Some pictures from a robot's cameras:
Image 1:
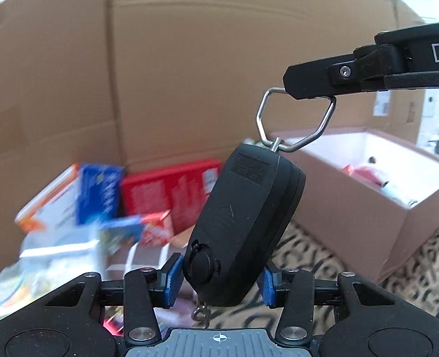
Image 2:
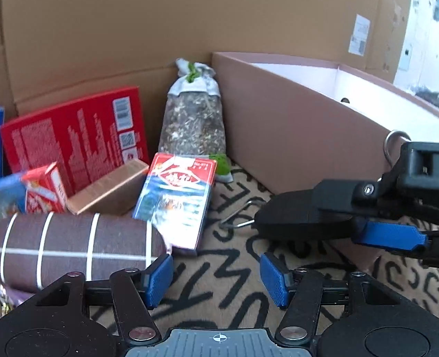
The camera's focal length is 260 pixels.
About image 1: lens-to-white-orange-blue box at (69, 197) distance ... 293 millimetres
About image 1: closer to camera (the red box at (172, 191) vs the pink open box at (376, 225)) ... the pink open box
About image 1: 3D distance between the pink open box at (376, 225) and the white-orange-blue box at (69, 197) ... 375 millimetres
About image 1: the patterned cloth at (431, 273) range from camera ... 258 millimetres
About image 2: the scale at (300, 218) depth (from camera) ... 172 millimetres
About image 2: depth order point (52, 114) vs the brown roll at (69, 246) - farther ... point (52, 114)
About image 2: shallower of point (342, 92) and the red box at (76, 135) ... the red box at (76, 135)
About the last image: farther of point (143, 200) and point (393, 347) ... point (143, 200)
